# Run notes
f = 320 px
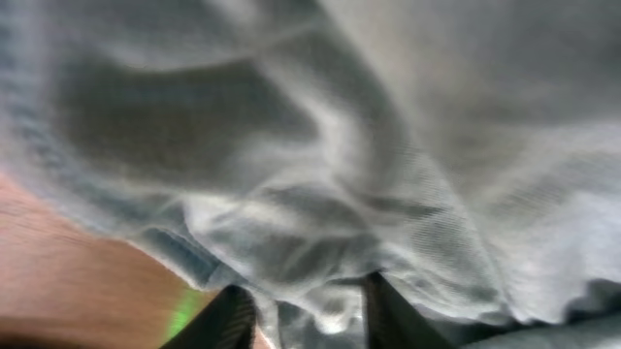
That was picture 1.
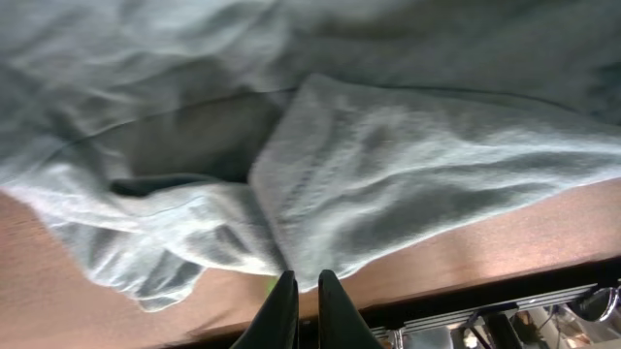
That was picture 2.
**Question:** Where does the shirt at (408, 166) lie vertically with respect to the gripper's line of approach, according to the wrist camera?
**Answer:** 3.6 centimetres up

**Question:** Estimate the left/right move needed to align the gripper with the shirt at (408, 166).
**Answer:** 2.7 centimetres right

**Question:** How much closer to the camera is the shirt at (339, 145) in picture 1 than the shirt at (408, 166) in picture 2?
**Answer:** 2.4 centimetres

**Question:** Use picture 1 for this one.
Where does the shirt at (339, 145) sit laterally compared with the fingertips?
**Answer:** 0.6 centimetres right

